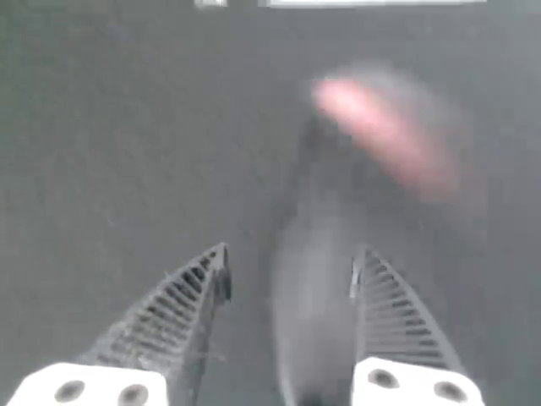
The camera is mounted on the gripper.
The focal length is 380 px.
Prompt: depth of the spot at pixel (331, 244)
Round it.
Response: 19 cm

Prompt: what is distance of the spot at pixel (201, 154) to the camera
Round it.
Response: 19 cm

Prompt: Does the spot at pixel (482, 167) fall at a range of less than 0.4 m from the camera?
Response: yep

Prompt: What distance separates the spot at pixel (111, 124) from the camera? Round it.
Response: 19 cm

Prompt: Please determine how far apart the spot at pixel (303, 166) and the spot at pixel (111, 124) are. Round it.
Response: 10 cm

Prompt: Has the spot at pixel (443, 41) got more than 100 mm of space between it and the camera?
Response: yep

